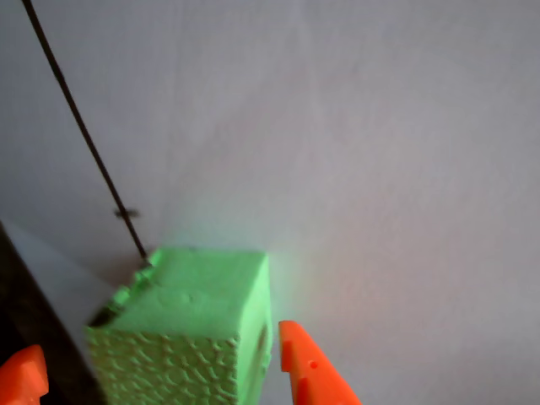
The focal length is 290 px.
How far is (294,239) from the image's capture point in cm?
14.7

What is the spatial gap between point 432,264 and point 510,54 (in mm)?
92

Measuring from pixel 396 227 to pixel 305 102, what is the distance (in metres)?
0.071

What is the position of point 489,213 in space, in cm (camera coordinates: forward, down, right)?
(13.1, 0.3, 9.9)

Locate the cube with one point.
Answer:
[191, 330]

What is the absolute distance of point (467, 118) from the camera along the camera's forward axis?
119mm

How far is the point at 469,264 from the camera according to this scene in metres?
0.140

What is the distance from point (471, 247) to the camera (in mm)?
137

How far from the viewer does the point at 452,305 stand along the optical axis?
0.147 meters

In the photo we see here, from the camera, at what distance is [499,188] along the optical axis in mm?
127

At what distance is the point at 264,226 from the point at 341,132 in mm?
57

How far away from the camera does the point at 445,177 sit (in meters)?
0.128

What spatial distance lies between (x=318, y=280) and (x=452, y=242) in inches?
2.59

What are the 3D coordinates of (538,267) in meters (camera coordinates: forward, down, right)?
(0.136, 0.029, 0.127)

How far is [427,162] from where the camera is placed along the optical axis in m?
0.127
